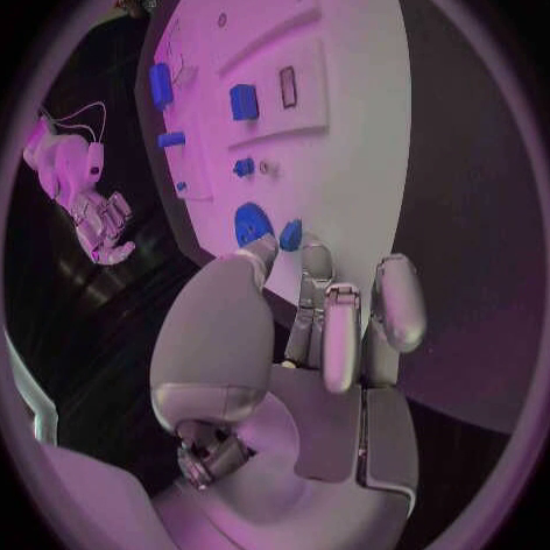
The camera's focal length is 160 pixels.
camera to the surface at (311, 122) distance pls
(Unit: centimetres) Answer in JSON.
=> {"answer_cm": 9.0}
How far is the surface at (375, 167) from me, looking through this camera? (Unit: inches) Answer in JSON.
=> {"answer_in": 3.3}
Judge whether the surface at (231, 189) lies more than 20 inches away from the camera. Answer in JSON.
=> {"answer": false}
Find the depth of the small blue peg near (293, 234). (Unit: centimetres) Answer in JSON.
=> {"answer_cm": 14.1}
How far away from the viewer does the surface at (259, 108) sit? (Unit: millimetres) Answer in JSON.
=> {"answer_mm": 105}
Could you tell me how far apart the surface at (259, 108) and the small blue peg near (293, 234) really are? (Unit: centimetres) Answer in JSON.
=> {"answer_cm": 9.5}
